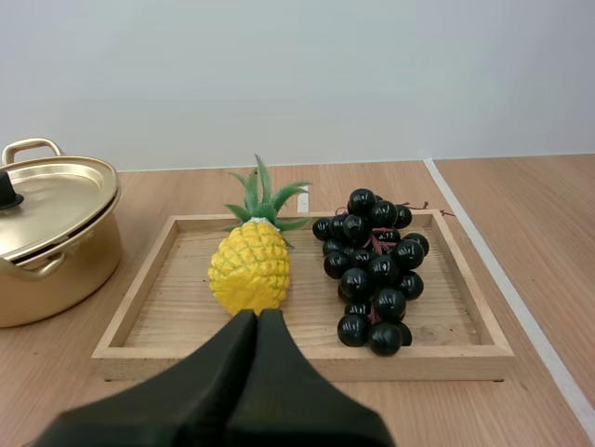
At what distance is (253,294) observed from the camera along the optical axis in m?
0.237

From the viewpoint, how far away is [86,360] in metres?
0.254

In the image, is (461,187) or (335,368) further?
(461,187)

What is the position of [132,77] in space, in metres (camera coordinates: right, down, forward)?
(-0.199, -0.176, 0.420)

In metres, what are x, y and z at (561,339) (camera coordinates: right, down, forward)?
(0.181, 0.078, 0.248)

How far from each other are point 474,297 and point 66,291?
0.308 m

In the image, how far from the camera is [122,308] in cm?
26.0

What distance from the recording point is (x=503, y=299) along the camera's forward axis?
279 mm

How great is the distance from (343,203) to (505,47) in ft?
0.817

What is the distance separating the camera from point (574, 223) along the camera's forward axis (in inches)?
13.80

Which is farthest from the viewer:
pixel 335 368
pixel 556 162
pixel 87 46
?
pixel 556 162

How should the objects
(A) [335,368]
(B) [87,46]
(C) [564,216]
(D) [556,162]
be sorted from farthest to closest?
(D) [556,162] → (B) [87,46] → (C) [564,216] → (A) [335,368]

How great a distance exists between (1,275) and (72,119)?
0.289 metres

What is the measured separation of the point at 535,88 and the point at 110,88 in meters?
0.507

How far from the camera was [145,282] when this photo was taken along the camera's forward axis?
28.7cm

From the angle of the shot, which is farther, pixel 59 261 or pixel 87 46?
pixel 87 46

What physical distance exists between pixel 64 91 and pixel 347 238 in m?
0.393

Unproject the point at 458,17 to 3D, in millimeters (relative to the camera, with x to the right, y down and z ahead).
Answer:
(167, -223, 379)

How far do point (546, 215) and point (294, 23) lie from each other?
0.331 metres

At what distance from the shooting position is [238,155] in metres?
0.480

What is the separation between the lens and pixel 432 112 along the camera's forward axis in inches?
17.34

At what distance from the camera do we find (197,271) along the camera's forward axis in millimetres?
312

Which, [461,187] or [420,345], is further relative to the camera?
[461,187]
